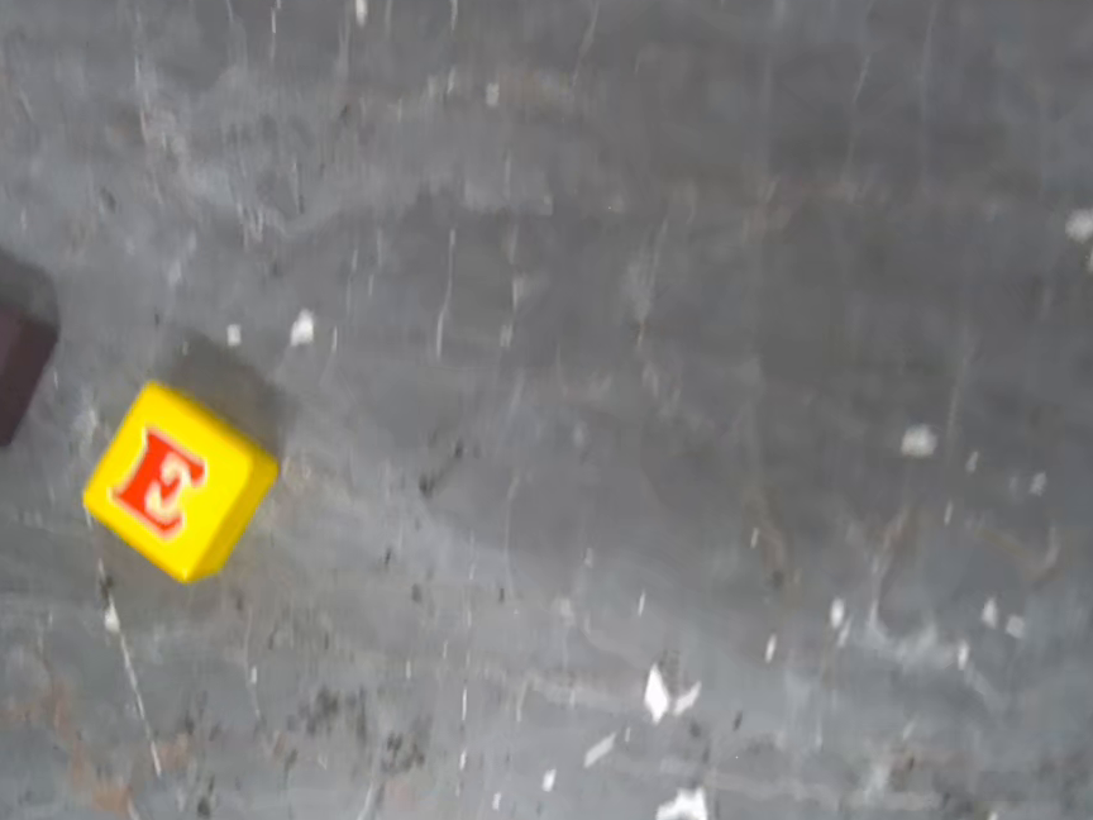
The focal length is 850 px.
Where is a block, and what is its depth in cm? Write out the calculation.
Position in the image: (182, 477)
Edge pixels: (110, 444), (246, 527)
Apparent span = sqrt((246 - 110)**2 + (527 - 444)**2) = 159 px
Physical span ~ 3.2 cm
Distance from the camera = focal length * physical span / apparent span = 850 * 3.2 / 159 = 17.1 cm
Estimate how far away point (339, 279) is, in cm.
19.3
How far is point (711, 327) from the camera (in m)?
0.19
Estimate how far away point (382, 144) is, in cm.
19.1
